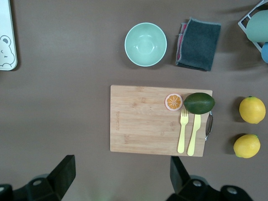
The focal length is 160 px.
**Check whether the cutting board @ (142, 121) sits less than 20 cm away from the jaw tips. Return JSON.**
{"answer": false}

